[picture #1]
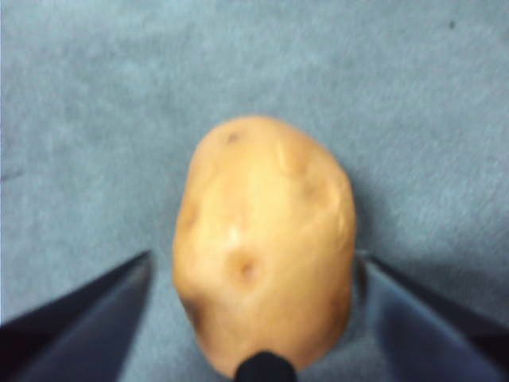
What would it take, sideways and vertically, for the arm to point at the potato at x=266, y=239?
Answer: It needs 0.002 m right and 0.025 m up.
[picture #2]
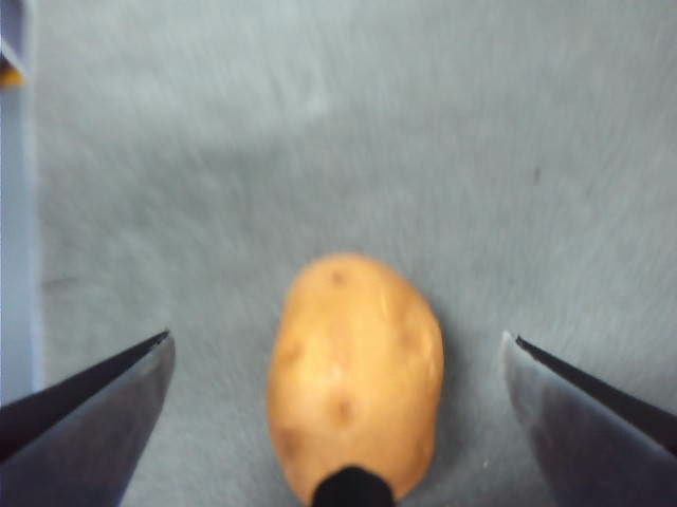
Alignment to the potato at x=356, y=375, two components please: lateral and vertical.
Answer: 0.003 m right and 0.018 m down.
